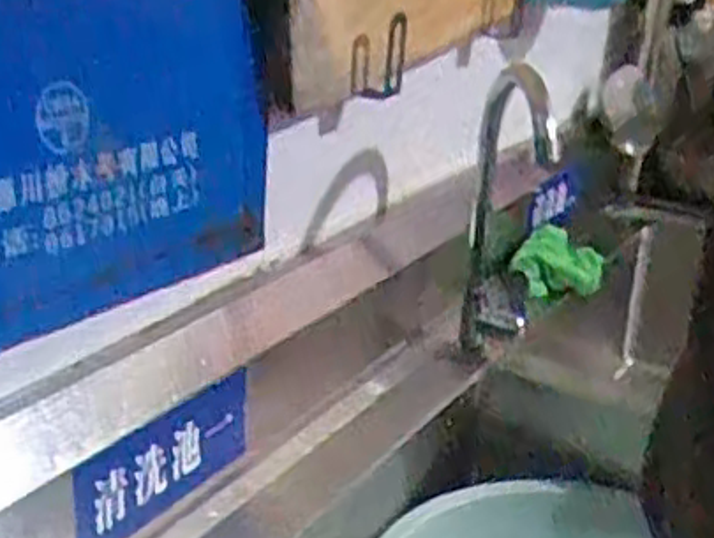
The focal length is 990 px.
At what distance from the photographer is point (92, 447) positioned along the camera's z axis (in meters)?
0.624

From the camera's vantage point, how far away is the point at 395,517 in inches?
33.20

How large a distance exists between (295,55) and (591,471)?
511 millimetres

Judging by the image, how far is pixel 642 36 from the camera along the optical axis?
1384mm

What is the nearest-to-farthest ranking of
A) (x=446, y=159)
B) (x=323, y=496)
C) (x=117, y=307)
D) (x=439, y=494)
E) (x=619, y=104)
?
(x=117, y=307)
(x=323, y=496)
(x=439, y=494)
(x=446, y=159)
(x=619, y=104)

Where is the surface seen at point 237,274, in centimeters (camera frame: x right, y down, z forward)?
(-9.4, 0.4, 77.8)

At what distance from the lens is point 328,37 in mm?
793

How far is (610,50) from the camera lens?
1359 mm

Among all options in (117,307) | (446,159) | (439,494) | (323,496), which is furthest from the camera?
(446,159)

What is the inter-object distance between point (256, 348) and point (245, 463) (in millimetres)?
91

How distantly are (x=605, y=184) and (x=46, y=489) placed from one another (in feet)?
3.224

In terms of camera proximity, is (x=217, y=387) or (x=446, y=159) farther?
(x=446, y=159)

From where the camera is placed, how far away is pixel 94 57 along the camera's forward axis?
559mm

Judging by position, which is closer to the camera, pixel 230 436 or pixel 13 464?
pixel 13 464

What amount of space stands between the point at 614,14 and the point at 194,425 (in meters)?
0.910

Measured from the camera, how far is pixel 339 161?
87.9 centimetres

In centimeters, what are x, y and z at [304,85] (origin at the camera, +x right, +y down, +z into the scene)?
(-4.1, -14.3, 78.1)

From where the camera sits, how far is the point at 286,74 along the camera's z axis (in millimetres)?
752

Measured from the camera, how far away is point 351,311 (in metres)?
0.885

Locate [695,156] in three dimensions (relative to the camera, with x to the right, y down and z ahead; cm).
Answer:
(48.4, -16.1, 144.3)

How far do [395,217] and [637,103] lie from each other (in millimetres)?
558

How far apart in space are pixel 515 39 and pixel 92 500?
2.287ft

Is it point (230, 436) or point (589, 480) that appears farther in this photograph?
point (589, 480)
